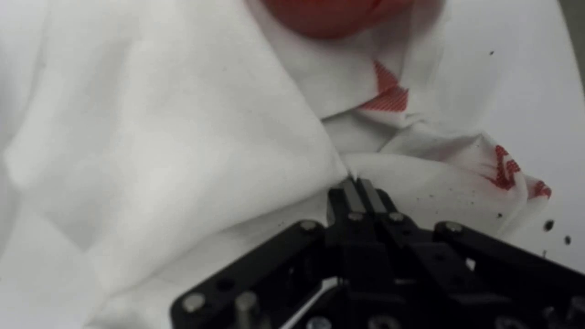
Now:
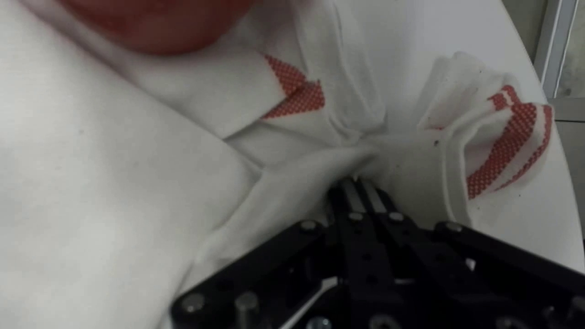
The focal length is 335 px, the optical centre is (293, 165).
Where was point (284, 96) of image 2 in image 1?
[376, 94]
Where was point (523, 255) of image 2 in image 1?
on the gripper
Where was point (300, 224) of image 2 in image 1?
on the gripper
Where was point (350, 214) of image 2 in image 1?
on the gripper
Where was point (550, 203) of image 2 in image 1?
hidden
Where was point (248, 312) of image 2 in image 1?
on the gripper
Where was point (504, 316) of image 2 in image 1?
on the gripper
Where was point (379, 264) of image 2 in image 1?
on the gripper
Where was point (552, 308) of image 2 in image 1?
on the gripper
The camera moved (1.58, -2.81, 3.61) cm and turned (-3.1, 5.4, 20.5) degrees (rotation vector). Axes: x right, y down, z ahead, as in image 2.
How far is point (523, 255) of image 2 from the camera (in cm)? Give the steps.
Match in image 1: it moves with the camera, so can't triangulate
Estimated depth ≈ 10.8 cm
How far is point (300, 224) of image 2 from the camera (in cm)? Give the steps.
Match in image 1: it moves with the camera, so can't triangulate
Estimated depth ≈ 12.1 cm
